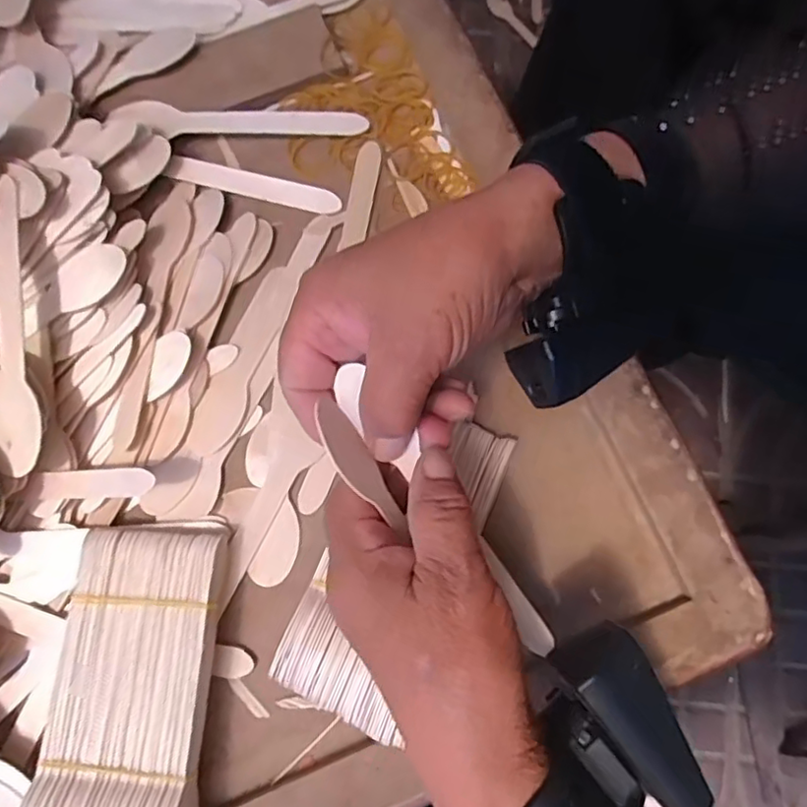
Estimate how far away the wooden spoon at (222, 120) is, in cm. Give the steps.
Opposite edges: (108, 116), (366, 132)
Physical size parallel to the image plane ~ 15.7 cm
Size in the image = sqrt((366 - 108)**2 + (132 - 116)**2) = 258 px
Focal length ~ 630 px
Distance = focal length * physical size / size in the image = 630 * 15.7 / 258 = 38.3 cm
